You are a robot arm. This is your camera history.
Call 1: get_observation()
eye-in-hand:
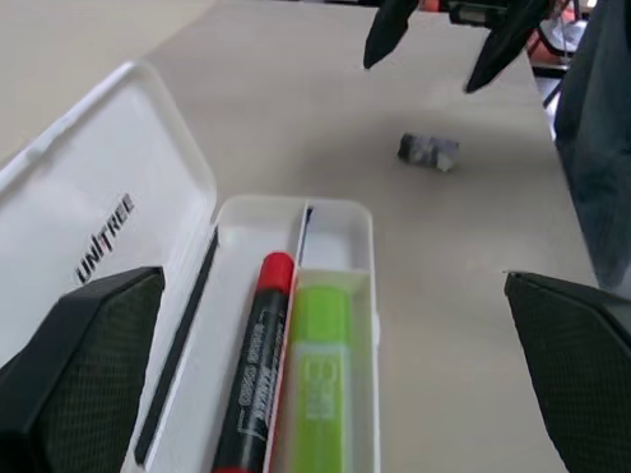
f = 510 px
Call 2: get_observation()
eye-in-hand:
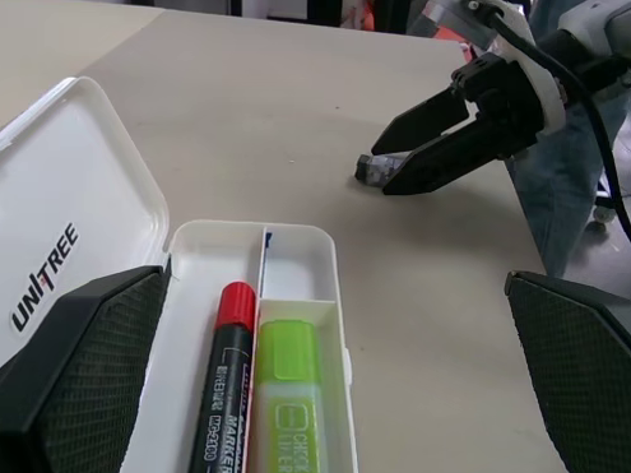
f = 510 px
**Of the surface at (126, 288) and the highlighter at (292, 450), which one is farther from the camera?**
the highlighter at (292, 450)

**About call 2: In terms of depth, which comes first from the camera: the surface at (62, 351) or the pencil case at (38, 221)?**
the surface at (62, 351)

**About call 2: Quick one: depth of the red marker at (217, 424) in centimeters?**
18.1 cm

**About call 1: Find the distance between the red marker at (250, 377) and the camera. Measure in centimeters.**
19.8 cm

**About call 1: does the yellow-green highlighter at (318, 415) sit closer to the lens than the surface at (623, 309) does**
no

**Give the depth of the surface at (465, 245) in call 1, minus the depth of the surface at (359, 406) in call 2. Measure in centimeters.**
8.0 cm

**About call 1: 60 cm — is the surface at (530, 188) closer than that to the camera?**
yes

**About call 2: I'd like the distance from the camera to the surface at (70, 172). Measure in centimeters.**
20.1 cm

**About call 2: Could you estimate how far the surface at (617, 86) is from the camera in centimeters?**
30.6 cm

